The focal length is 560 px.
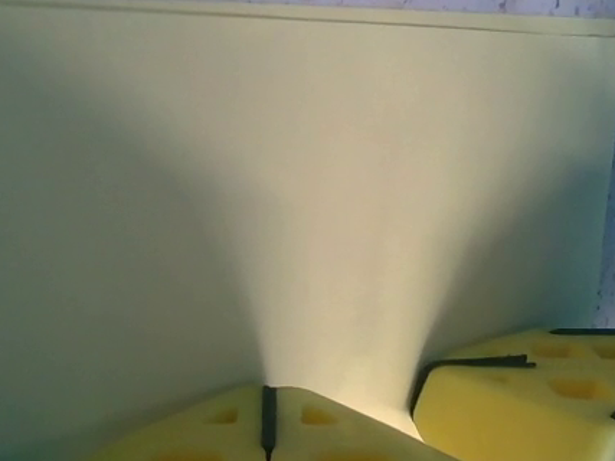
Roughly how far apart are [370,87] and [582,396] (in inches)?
2.83

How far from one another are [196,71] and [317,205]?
0.03 m

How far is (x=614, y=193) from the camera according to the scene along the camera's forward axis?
18.1cm

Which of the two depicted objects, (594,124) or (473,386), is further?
(594,124)

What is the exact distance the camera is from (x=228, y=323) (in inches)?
3.40

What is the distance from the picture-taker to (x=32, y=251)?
6.4cm

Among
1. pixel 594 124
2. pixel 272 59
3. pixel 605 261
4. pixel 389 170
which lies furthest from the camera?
pixel 605 261

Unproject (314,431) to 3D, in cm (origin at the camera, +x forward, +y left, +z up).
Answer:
(7.6, -0.1, -2.7)

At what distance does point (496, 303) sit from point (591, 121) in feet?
0.19

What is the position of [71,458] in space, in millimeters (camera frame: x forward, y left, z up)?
(73, 32, -31)

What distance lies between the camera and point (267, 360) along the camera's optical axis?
9.4 cm

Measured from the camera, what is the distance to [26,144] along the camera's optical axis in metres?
0.06

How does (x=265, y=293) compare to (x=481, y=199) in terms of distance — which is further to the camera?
(x=481, y=199)

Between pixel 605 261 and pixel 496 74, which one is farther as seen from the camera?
pixel 605 261

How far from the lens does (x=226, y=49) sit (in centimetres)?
7.5

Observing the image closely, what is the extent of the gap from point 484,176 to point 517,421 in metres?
0.05

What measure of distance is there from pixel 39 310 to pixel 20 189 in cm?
1.5

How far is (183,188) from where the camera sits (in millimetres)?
76

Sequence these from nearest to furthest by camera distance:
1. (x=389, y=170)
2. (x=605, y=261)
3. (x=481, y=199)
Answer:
(x=389, y=170) < (x=481, y=199) < (x=605, y=261)

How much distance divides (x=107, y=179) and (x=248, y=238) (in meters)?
0.03

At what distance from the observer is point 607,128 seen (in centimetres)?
16.6

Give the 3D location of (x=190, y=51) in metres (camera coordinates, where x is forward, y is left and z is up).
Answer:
(0.072, 0.015, 0.024)

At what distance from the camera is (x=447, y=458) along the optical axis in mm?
71
